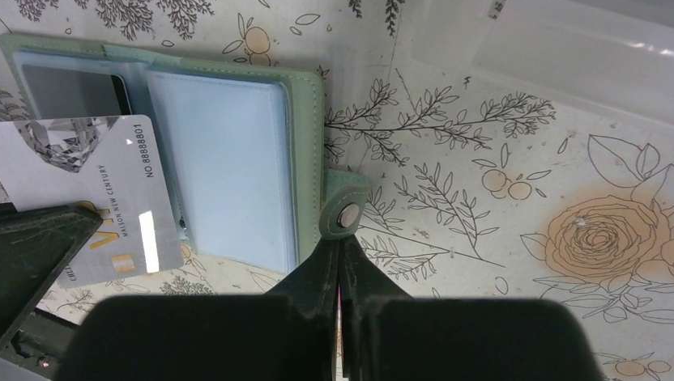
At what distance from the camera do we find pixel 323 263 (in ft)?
0.333

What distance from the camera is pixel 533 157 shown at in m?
0.125

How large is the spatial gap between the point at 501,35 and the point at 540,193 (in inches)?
2.60

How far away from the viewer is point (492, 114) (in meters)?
0.122

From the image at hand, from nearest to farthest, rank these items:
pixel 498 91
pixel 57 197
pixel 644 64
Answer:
pixel 644 64
pixel 498 91
pixel 57 197

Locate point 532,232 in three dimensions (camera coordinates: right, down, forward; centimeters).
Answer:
(7.9, 1.7, 14.0)

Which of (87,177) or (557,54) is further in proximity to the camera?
(87,177)

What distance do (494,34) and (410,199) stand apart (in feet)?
0.237

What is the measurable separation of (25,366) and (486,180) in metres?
0.485

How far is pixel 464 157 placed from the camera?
13.3cm

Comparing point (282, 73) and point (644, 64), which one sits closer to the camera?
point (644, 64)

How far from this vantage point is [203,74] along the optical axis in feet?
0.438

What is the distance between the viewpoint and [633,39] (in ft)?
0.278

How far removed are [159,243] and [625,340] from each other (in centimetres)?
22.0

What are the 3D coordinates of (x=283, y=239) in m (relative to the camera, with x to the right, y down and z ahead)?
(-0.025, 0.022, 0.161)

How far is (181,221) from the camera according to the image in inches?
7.35

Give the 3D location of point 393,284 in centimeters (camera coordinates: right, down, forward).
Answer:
(1.4, 2.3, 8.7)

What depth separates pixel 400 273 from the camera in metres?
0.170

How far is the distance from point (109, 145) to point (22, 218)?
4.4cm

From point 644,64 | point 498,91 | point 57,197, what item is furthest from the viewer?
point 57,197

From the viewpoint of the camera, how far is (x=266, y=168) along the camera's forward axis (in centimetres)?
14.3

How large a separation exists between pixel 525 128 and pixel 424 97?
0.121ft
